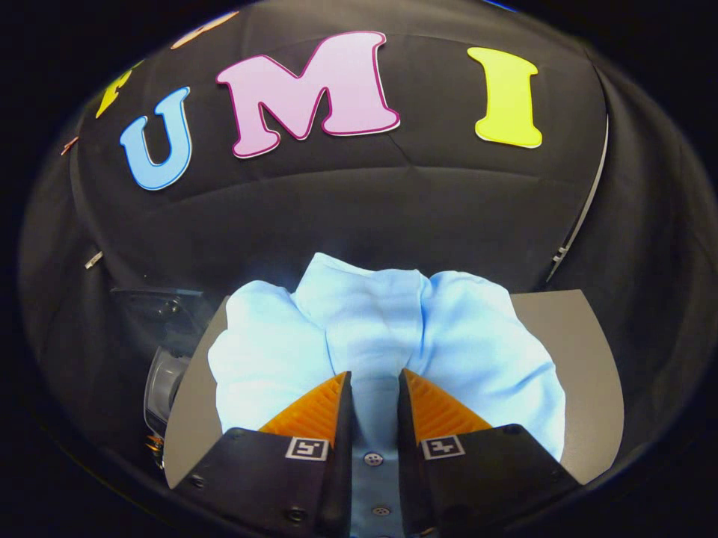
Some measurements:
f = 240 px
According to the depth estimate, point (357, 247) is 23 inches from the camera.
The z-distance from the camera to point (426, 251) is 22 inches.
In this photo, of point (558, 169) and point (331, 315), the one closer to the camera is point (331, 315).
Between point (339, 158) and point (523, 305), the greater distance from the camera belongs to point (339, 158).
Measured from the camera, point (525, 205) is 18 inches away.
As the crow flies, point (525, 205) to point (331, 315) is 21 inches.
